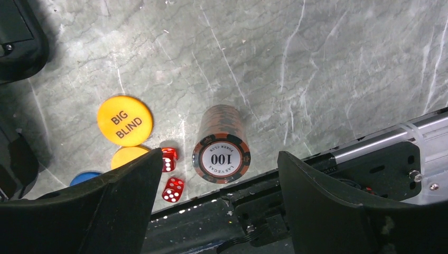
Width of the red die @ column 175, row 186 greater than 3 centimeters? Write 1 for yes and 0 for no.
0

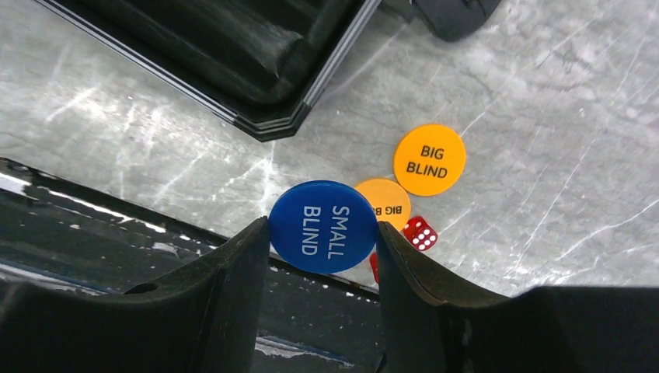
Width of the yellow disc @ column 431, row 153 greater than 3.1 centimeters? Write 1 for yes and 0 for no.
1

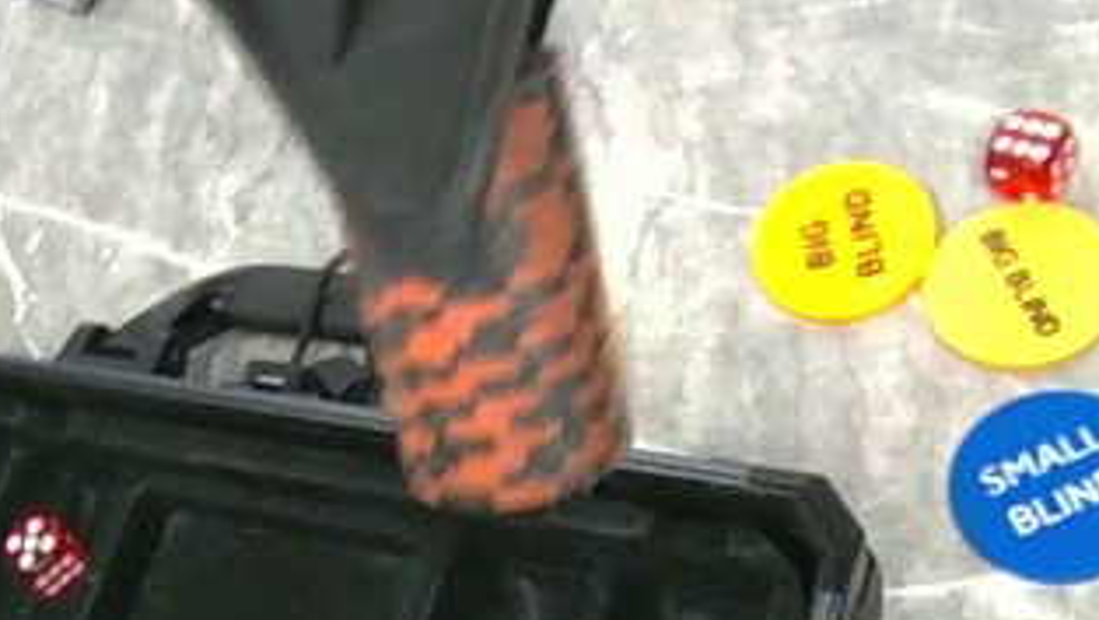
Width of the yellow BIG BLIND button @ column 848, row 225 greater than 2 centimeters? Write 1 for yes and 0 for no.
1

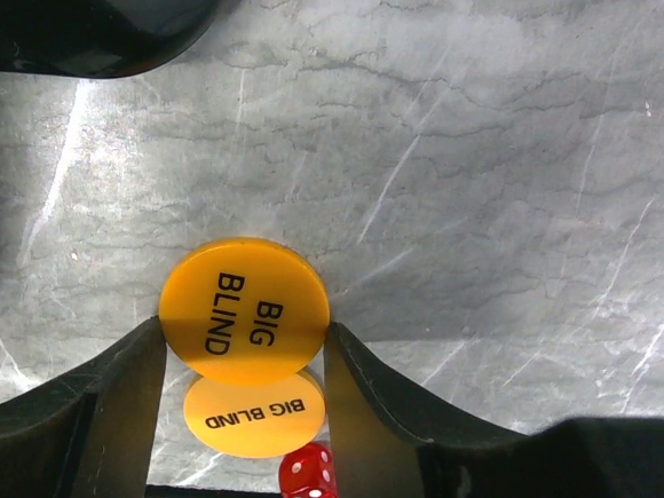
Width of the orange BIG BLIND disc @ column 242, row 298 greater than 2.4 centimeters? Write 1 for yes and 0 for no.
1

